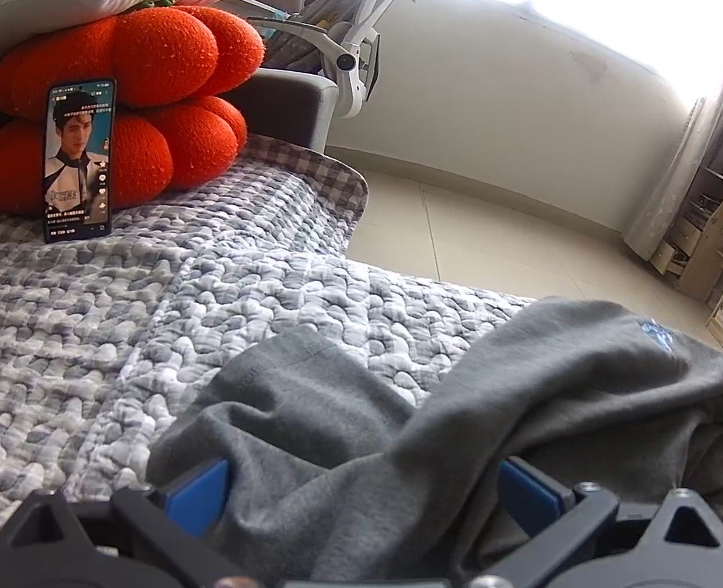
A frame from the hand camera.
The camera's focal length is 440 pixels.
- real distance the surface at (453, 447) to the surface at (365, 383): 7.9 cm.
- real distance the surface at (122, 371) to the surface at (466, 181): 217.4 cm.
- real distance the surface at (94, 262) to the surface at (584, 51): 235.6 cm.
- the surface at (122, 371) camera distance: 22.3 cm.
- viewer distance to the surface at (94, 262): 32.5 cm.
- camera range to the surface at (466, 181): 218.8 cm.
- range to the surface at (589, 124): 196.4 cm.
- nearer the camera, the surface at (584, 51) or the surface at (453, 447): The surface at (453, 447).
